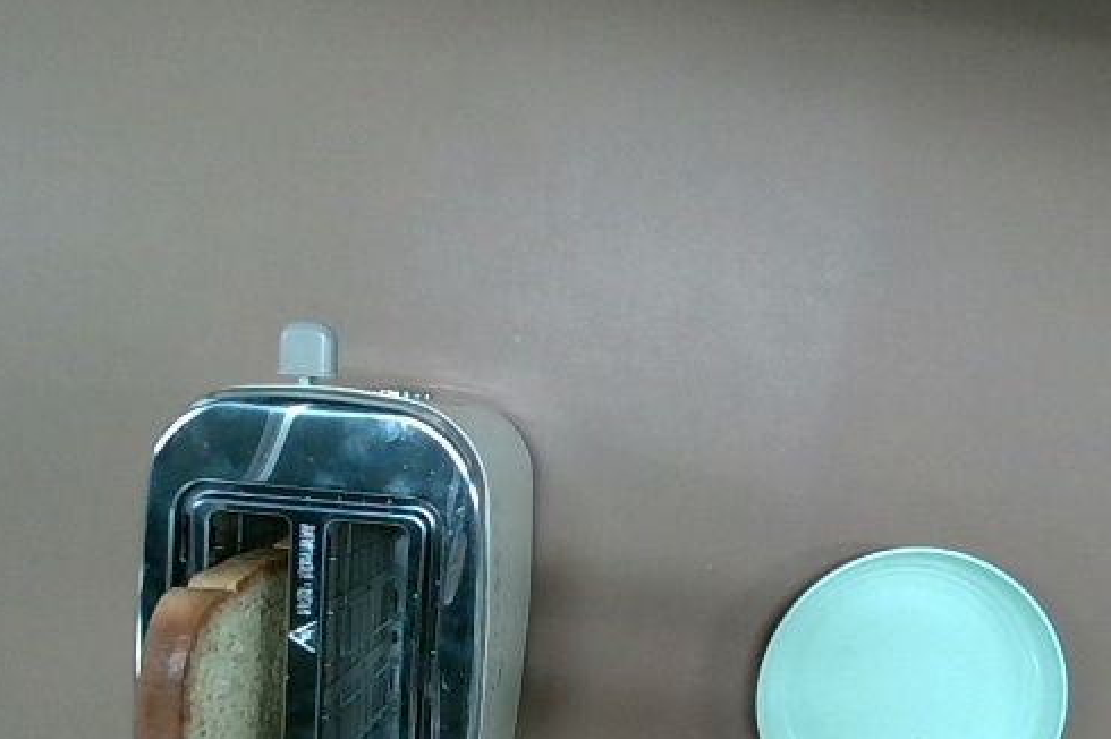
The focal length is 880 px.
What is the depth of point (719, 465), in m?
0.562
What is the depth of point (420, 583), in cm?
38.3
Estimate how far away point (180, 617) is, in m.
0.344
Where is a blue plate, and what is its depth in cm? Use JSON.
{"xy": [914, 674], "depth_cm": 57.0}
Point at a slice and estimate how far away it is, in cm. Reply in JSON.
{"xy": [214, 656], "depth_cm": 35.7}
